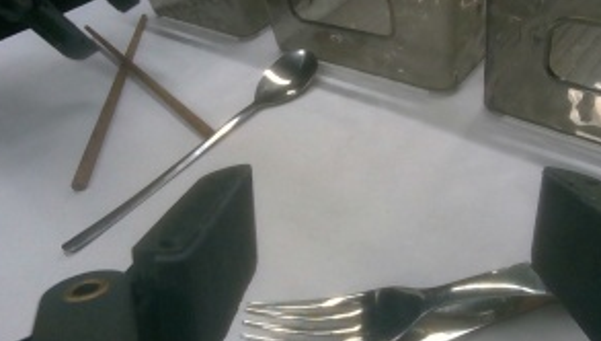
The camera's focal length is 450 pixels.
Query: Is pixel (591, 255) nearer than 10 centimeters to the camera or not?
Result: Yes.
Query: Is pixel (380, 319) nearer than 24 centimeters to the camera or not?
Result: Yes.
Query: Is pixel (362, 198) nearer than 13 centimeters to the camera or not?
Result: No.
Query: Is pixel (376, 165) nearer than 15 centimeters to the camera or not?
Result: No.
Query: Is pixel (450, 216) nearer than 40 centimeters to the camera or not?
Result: Yes.
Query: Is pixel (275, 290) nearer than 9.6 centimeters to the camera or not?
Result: No.
